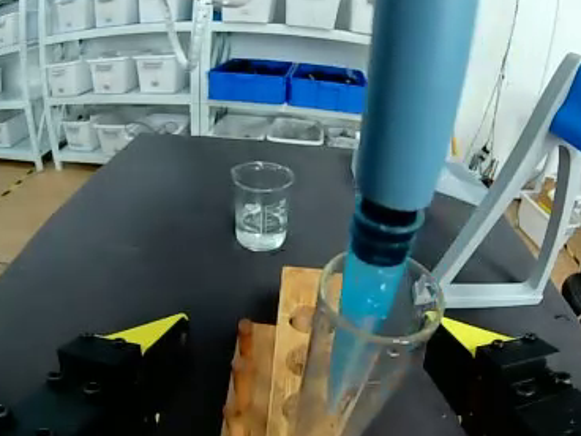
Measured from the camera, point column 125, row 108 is 2.0 m away.
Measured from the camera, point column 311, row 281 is 0.2 m away.
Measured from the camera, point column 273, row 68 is 2.0 m away.
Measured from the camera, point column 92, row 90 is 1.8 m away.
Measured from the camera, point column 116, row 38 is 1.9 m away.
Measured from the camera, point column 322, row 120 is 2.1 m away.
